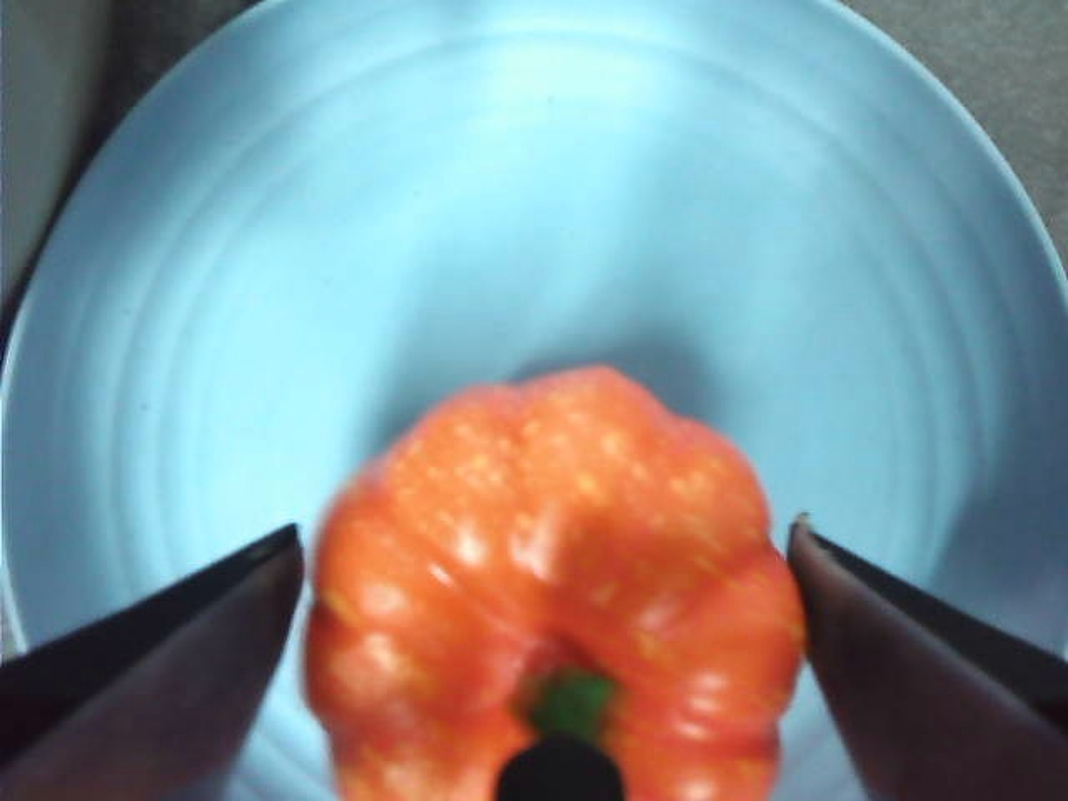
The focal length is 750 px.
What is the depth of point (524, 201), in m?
0.164
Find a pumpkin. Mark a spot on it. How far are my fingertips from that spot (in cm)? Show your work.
Where the fingertips would meet: at (546, 543), depth ≈ 13.4 cm
Pumpkin: at (561, 501), depth ≈ 10.7 cm
Ahead = object depth - fingertip depth = 10.7 - 13.4 = -2.7 cm
Right of the fingertips ≈ 0.2 cm
Down from the fingertips ≈ -1.1 cm
Total distance = √(ahead² + right² + down²) = √((-2.7)² + 0.2² + (-1.1)²) = 2.9 cm
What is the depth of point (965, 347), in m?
0.153
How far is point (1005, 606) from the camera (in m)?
0.145
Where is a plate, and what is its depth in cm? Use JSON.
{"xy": [499, 202], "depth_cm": 16.4}
